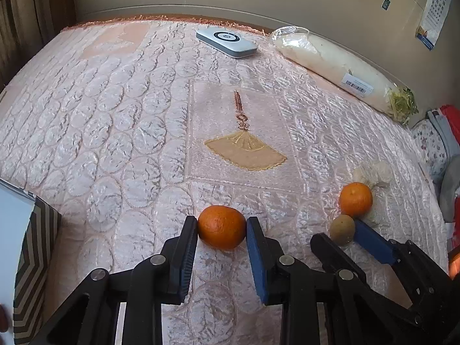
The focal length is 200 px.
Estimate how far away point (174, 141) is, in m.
0.171
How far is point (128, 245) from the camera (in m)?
0.122
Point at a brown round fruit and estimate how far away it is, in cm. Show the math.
Pixel: (222, 226)
Edge pixels: (219, 249), (223, 206)
Apparent size = sqrt((223 - 219)^2 + (249 - 206)^2) = 43 px
Physical size: about 2.6 cm
Distance = focal length * physical size / apparent size = 200 * 2.6 / 43 = 12.1 cm
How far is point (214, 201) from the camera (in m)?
0.150
